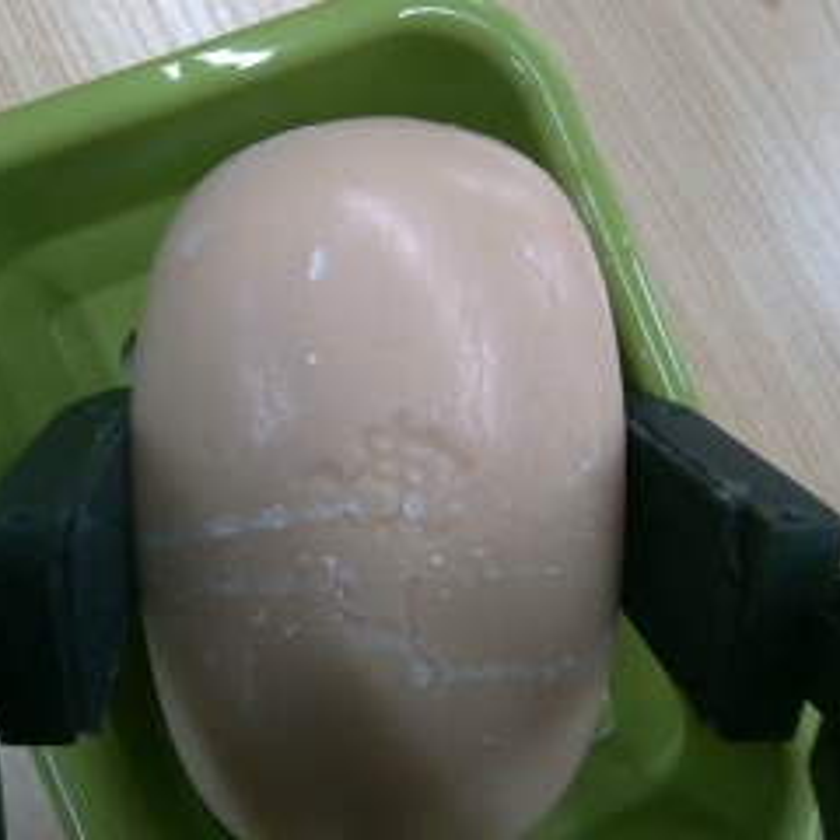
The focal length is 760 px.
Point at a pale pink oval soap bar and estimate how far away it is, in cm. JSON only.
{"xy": [376, 393], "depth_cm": 7.5}
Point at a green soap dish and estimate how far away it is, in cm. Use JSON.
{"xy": [12, 225], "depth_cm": 9.9}
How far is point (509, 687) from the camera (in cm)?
7.9
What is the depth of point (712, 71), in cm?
14.0
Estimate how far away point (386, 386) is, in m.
0.075
